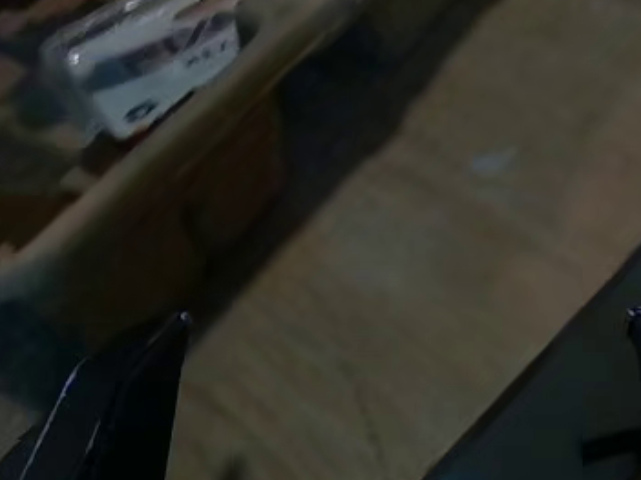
How far from the camera would you say the surface at (333,272) is (metres)? Roughly is fine. Format: JSON
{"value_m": 0.16}
How far from the camera would you say the surface at (231,6) is (metres)? Roughly is fine. Format: JSON
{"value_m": 0.19}
How far from the camera would you say the surface at (72,93) is (metres)? Roughly is fine. Format: JSON
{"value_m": 0.18}
